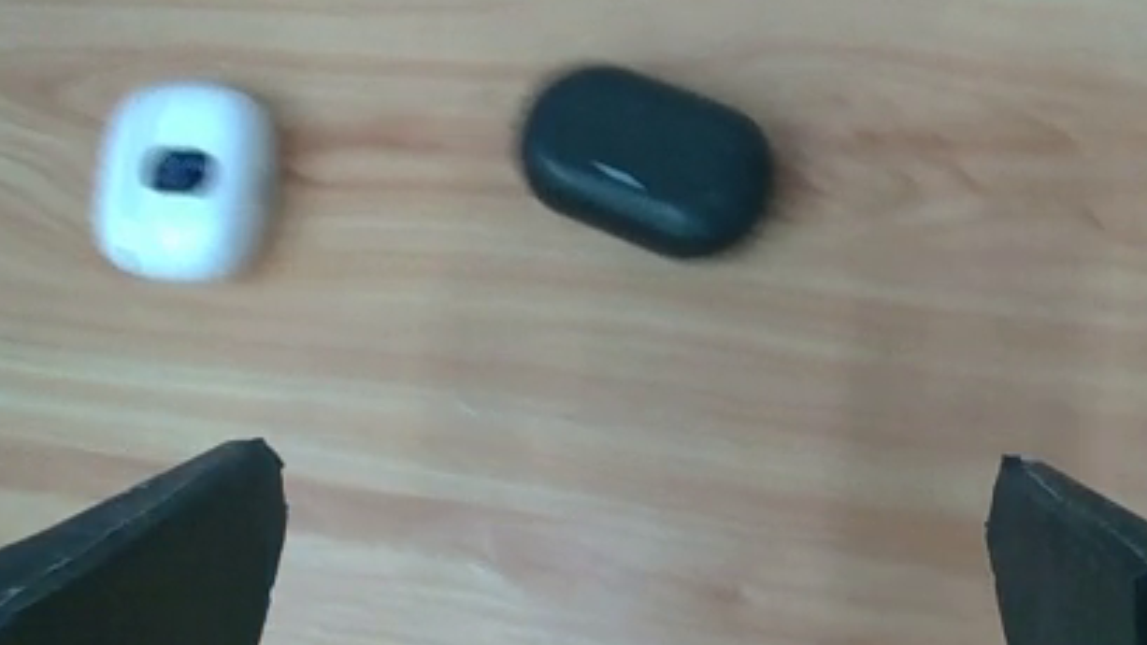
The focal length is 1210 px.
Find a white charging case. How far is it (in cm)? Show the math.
Position in the image: (189, 141)
Endpoints: (174, 278), (198, 83)
Apparent size = √((198 − 174)² + (278 − 83)²) = 196 px
Actual size ≈ 5.2 cm
Distance from the camera = focal length × actual size / apparent size = 1210 × 5.2 / 196 = 32.1 cm
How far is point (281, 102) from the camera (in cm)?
33.5
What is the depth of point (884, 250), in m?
0.289
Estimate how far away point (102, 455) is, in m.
0.330
